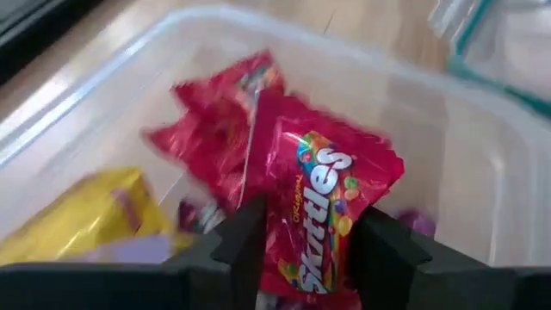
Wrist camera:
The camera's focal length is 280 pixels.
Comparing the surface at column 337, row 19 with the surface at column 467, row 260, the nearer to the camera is the surface at column 467, row 260.
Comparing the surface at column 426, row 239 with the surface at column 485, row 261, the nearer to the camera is the surface at column 426, row 239.
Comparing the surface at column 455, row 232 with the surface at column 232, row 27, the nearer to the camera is the surface at column 455, row 232.
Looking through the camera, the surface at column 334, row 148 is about 9cm away.
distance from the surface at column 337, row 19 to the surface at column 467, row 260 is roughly 23cm
